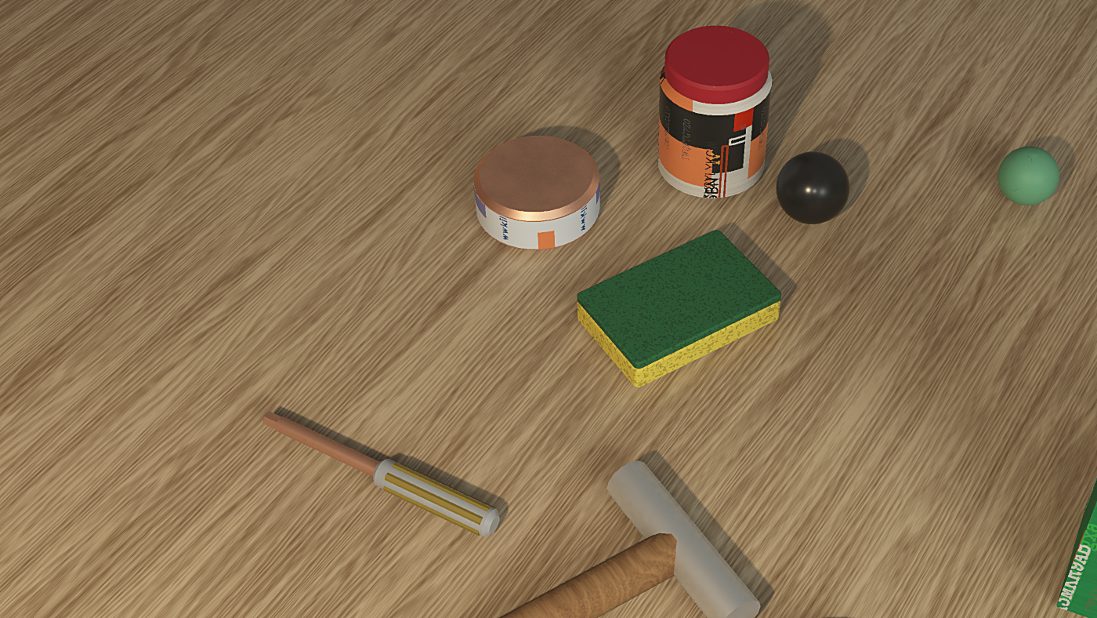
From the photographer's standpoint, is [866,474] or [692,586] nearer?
[692,586]

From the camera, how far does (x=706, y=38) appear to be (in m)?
1.021

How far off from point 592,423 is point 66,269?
37.9 centimetres

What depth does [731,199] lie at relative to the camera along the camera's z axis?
3.474 feet

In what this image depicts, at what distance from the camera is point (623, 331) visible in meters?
0.946

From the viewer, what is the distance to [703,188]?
104.6 centimetres

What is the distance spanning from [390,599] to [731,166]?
14.93 inches

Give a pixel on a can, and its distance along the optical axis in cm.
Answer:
[537, 192], 101.9 cm

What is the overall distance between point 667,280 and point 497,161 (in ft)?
0.499

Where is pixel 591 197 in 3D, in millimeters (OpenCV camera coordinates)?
(28, -74, 1019)

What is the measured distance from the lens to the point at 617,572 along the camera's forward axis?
0.826 meters

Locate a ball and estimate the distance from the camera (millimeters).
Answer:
(812, 187), 1004 millimeters

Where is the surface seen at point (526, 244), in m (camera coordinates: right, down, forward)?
(-0.015, -0.043, 1.022)

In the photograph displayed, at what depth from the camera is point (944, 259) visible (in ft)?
3.324

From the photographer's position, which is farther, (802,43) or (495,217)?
(802,43)

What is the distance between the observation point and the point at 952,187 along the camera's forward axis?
1.060 m

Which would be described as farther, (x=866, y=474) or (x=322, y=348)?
(x=322, y=348)

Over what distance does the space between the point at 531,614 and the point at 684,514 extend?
0.347 feet

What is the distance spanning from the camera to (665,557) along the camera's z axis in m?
0.834
